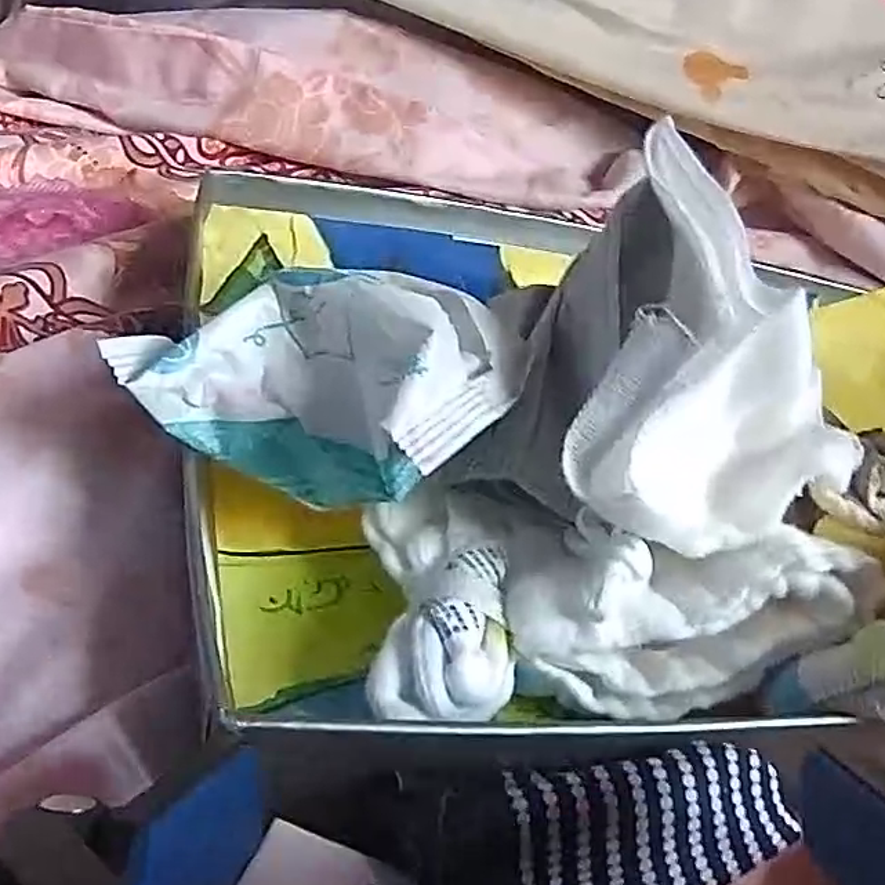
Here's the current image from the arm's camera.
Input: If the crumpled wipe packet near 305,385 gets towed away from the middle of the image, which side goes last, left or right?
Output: right
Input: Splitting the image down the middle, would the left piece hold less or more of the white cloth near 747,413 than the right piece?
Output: less
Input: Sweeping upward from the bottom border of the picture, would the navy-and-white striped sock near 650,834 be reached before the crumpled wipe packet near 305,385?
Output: yes
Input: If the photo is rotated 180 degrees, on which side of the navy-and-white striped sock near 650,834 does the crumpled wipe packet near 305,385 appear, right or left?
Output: right
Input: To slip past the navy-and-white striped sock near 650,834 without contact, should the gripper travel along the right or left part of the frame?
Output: left
